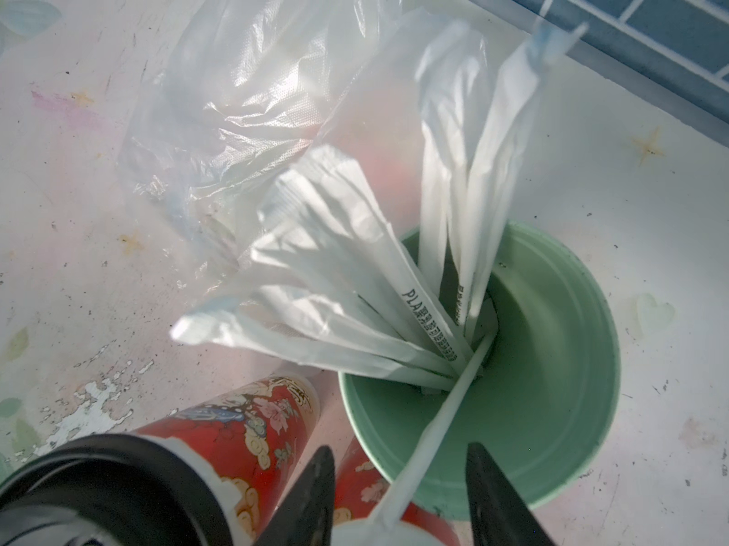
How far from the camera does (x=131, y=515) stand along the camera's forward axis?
0.314ft

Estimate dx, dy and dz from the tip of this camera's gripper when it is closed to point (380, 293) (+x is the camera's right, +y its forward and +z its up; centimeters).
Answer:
(-0.4, 1.3, 4.7)

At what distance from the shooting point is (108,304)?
0.303m

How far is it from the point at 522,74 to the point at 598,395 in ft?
0.374

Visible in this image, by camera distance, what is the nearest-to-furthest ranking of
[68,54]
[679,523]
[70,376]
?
[679,523] < [70,376] < [68,54]

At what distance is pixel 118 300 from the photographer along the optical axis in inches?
11.92

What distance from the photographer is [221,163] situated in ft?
0.983

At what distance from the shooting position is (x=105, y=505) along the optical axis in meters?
0.096

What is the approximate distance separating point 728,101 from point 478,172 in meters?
0.363

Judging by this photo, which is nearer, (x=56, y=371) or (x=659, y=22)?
(x=659, y=22)

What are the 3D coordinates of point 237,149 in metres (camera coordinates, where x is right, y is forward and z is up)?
(-0.114, 0.299, 0.105)

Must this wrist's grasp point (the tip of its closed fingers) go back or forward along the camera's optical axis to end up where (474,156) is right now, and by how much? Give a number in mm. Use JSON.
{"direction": "back", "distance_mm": 17}

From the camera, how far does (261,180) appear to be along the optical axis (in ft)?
0.964

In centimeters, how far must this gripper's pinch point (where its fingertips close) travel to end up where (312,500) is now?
3.1

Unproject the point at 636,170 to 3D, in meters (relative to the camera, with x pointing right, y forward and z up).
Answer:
(0.245, 0.256, 0.086)

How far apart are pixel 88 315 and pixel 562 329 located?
38.4 centimetres

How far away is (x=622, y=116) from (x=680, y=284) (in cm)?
14.9

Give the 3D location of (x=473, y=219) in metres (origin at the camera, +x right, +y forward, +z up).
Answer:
(0.033, 0.090, 0.015)

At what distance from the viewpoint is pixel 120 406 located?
296mm

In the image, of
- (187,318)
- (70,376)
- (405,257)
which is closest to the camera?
(187,318)

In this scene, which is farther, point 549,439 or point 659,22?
point 659,22

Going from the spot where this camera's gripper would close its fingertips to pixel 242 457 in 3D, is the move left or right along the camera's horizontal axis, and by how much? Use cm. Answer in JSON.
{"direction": "left", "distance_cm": 6.1}

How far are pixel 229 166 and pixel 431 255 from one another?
0.829 ft

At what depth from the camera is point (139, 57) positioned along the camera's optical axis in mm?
317

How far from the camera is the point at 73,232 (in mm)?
312

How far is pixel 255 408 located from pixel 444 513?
0.114 meters

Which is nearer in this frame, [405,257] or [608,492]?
[405,257]
